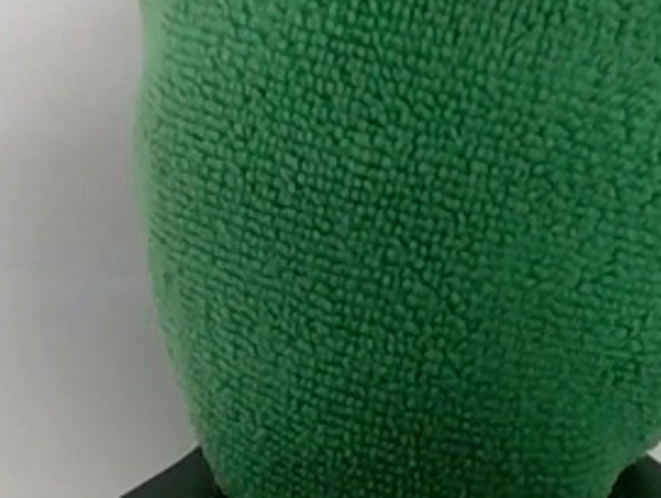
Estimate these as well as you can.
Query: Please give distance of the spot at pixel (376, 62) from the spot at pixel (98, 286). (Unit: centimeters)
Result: That's roughly 10.9 centimeters.
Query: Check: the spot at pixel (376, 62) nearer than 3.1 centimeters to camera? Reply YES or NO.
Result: NO
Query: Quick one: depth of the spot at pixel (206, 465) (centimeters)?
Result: It's roughly 10.9 centimeters from the lens.
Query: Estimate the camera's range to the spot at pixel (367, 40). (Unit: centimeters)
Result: Around 7.3 centimeters.
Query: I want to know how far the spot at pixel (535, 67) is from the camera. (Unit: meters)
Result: Roughly 0.072 meters from the viewpoint.
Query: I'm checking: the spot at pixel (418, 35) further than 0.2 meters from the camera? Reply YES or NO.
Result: NO
